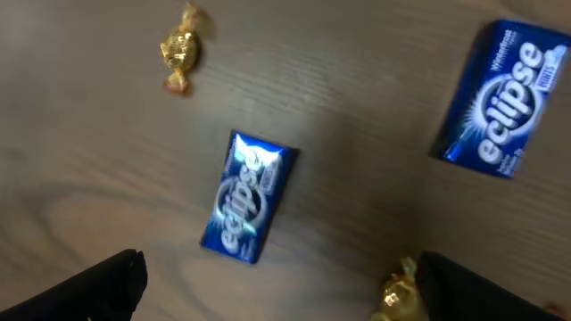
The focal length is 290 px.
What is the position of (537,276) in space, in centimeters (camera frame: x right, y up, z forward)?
(15.6, -7.0, 17.9)

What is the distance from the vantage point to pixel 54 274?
22.3 cm

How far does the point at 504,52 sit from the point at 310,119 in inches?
4.23

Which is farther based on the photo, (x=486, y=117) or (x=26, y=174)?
(x=26, y=174)

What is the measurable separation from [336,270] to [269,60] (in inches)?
5.67

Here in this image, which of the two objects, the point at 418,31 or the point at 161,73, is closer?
the point at 418,31

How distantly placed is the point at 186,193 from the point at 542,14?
239 mm

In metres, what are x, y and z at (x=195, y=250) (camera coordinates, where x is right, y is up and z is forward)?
(-0.062, -0.061, 0.205)

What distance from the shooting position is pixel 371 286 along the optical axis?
0.193m

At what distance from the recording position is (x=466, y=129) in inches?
6.16

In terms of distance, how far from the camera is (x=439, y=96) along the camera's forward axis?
0.174 m

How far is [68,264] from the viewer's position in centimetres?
22.0

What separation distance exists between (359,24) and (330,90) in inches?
1.67

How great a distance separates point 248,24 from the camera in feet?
0.602

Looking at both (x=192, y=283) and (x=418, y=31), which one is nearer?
(x=418, y=31)

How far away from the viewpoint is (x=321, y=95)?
0.182 metres

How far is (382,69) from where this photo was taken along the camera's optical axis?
17.6 cm

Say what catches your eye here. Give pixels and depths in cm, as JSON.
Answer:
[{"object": "blue pack", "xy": [248, 198], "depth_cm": 17.9}]
